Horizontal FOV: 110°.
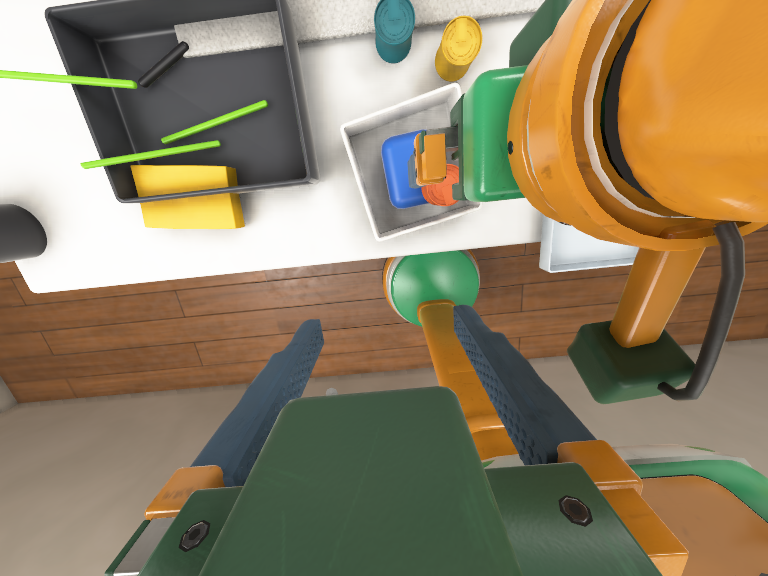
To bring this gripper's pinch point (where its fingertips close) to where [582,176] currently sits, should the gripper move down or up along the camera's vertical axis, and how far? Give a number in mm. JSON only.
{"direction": "up", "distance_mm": 50}

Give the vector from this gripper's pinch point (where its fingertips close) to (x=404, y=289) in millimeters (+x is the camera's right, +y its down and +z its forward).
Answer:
(79, -17, 906)

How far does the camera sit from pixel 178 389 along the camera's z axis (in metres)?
1.466

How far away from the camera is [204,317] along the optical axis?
1334 millimetres

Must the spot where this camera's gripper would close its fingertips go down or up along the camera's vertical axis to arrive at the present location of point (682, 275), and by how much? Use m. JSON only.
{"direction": "up", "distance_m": 0.026}

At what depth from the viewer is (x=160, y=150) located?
0.377 meters

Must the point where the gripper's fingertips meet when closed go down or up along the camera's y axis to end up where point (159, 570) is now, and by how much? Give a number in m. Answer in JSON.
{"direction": "down", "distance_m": 0.024}

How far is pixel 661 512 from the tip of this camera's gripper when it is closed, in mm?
233

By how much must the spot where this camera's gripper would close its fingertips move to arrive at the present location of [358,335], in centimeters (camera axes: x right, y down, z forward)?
(-13.0, 21.6, 119.4)

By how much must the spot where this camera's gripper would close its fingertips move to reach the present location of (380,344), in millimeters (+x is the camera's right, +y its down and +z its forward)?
(-20, 265, 1209)

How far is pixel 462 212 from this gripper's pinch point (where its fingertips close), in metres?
0.276

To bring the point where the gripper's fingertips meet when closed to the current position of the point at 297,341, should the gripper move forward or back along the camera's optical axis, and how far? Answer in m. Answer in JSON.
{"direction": "back", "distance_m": 0.028}

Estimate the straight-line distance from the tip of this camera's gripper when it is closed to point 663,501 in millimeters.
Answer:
238

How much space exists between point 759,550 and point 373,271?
1.152 meters

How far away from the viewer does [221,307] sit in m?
1.317

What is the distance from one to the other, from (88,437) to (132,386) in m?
0.302

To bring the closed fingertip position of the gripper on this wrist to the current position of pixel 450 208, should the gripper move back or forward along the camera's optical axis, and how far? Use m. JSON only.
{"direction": "forward", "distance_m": 0.268}

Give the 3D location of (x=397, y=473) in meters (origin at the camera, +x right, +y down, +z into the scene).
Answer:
(0.002, 0.023, 0.033)

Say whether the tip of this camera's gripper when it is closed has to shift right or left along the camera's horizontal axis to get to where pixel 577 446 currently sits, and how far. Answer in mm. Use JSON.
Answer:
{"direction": "right", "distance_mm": 46}

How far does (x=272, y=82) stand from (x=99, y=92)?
23.0 cm
